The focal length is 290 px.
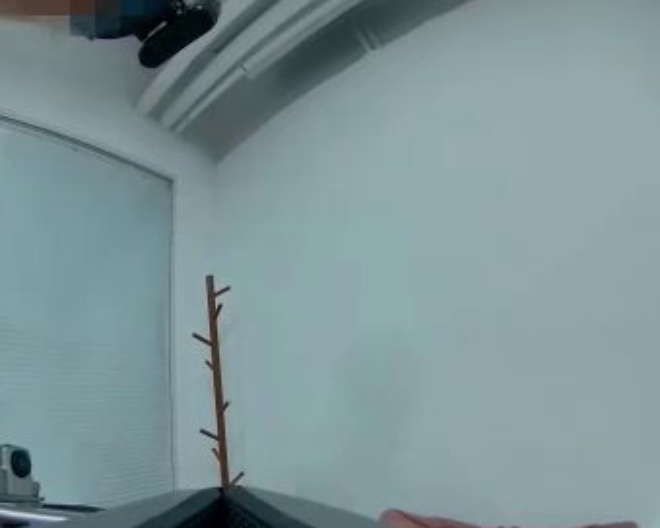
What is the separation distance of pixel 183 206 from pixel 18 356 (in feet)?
3.681

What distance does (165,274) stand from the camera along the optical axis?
4.149ft

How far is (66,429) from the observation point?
25.00 inches

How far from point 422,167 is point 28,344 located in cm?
154.5

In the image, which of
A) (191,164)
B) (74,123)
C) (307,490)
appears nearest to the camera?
(307,490)

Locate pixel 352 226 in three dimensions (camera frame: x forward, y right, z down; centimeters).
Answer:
(121.0, 8.7, -14.6)

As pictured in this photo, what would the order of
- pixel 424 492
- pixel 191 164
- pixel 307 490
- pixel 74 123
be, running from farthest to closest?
pixel 191 164, pixel 74 123, pixel 307 490, pixel 424 492

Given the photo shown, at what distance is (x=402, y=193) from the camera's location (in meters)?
1.146

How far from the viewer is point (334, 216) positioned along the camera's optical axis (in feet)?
4.145

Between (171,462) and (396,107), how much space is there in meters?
1.795

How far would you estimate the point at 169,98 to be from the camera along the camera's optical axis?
58.98 inches

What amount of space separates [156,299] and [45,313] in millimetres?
502

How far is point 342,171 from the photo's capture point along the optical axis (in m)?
1.306

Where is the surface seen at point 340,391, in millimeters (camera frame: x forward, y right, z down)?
(1020, 56, 450)

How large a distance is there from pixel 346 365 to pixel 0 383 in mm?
1238

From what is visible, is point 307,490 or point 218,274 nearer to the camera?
point 307,490

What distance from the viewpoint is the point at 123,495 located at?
702 mm

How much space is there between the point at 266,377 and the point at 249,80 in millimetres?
1792

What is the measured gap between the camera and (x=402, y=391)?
927 millimetres

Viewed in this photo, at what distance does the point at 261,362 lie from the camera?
1234mm

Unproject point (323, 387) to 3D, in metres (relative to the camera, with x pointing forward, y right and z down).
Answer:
(1.057, -0.009, 0.455)

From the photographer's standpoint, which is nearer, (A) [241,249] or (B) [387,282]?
(B) [387,282]
